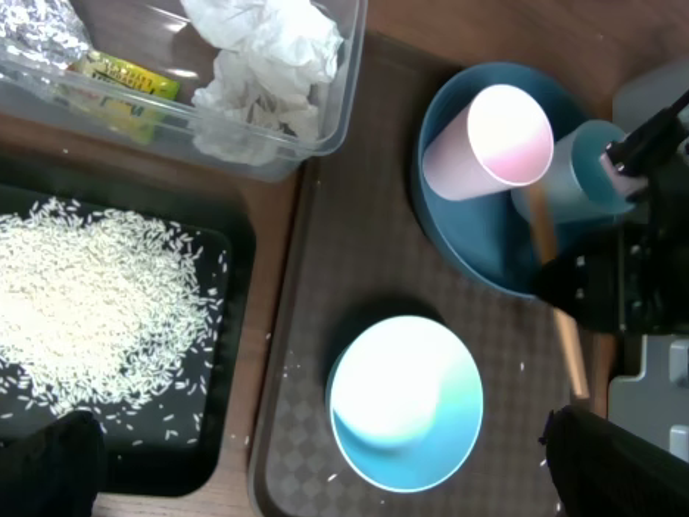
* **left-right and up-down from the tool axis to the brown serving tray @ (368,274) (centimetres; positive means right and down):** [3.8, 10.5]
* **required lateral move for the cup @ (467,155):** right
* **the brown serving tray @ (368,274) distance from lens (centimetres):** 38.7
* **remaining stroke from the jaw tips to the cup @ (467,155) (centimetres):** 27.7
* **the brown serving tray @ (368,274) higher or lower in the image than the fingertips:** higher
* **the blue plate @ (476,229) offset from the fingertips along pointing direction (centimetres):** 32.3
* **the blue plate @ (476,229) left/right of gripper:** right
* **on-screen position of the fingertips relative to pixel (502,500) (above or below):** above
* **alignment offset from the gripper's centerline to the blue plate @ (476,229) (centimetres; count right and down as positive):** [13.7, 8.5]
